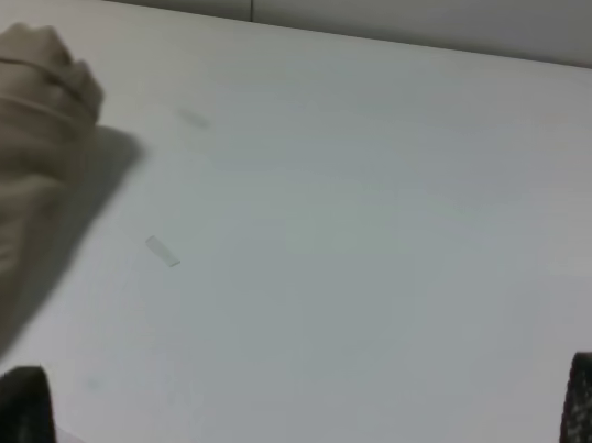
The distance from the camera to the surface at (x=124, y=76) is 581 mm.
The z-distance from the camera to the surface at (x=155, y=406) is 377 mm.
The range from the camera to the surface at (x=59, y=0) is 651 mm.
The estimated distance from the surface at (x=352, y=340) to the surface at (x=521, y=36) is 393 mm.
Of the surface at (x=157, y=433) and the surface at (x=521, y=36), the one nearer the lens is the surface at (x=157, y=433).
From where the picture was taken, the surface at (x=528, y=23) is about 650 mm away.
